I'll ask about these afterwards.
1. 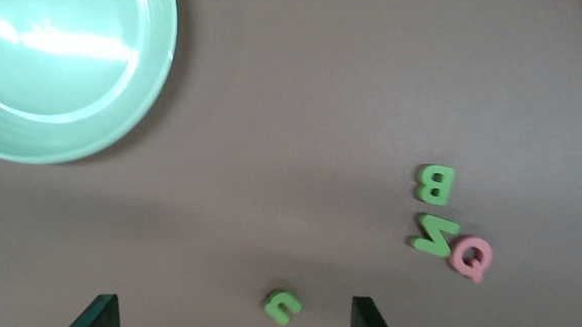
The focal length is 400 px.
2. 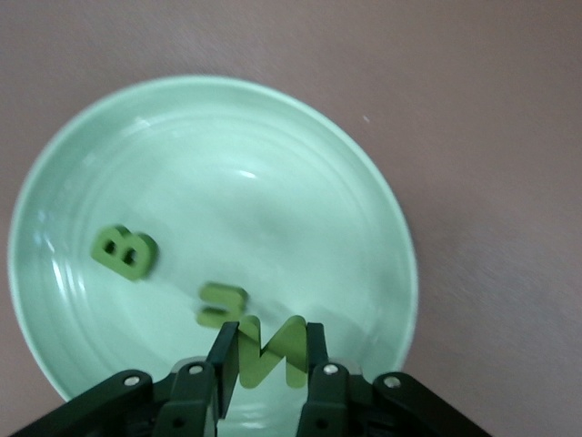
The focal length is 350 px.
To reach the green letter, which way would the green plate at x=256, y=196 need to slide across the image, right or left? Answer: Left
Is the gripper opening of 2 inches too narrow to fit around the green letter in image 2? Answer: No
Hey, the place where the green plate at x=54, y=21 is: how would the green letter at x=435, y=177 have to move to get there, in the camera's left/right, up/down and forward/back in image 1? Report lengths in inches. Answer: Left by 11.5 inches, then up by 4.5 inches, then back by 1.3 inches
